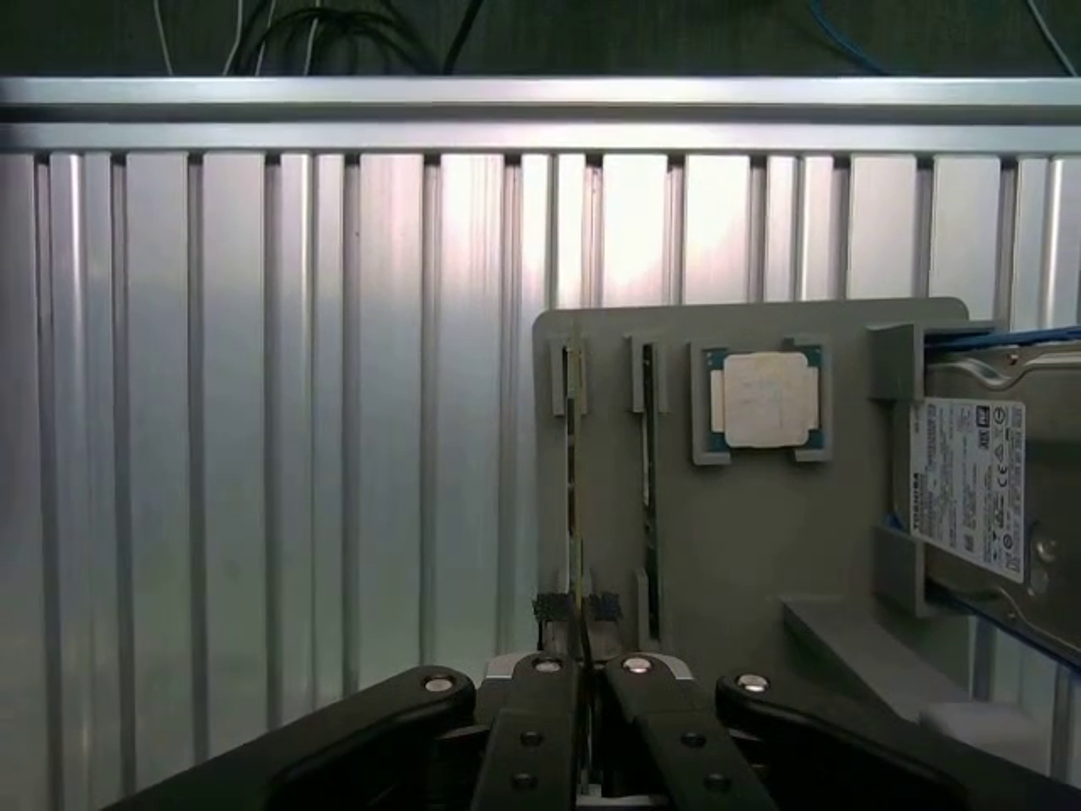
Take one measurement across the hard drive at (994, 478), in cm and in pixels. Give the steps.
True span ≈ 10.4 cm
Endpoints: (994, 337), (994, 620)
Span in pixels = 620 - 337 = 283 px
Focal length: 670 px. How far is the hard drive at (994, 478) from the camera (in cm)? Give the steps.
Depth = focal length × true span / span in pixels = 670 × 10.4 / 283 = 24.6 cm
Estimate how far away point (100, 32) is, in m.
1.20
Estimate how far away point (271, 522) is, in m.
0.34
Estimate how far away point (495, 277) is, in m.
0.33
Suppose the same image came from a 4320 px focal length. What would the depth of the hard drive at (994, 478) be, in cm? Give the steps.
Depth = focal length × true span / span in pixels = 4320 × 10.4 / 283 = 158.8 cm
